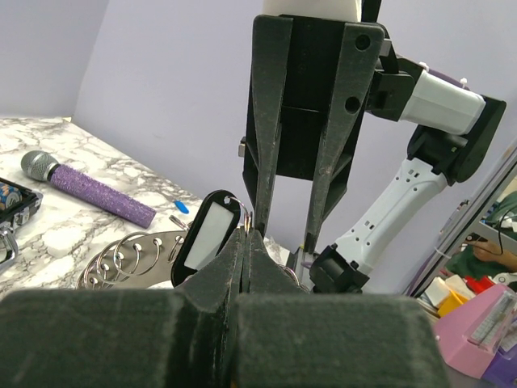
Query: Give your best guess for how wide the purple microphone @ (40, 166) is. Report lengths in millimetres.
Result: 39 mm
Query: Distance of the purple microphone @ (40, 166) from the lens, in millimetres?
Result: 533 mm
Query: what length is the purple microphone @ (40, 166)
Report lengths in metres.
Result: 0.24 m
